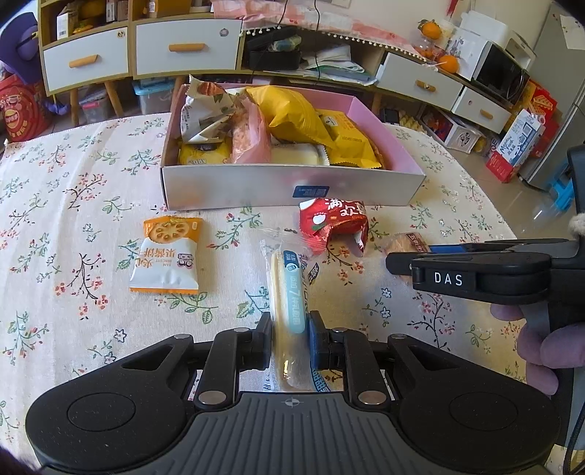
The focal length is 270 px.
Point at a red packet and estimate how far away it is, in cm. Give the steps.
Position in the image: (325, 218)
Edge pixels: (300, 224), (368, 227)
Apparent span = sqrt((368 - 300)^2 + (227 - 224)^2) = 68 px
Real span ≈ 5.6 cm
Depth = focal length * real span / apparent span = 270 * 5.6 / 68 = 22.2 cm
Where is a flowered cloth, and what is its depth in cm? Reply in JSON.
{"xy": [78, 192], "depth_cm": 21.0}
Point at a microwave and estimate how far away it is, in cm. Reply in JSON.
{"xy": [484, 63], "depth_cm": 80.7}
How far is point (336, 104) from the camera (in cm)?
36.1
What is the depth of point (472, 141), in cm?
122.6
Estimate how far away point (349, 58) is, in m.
0.886
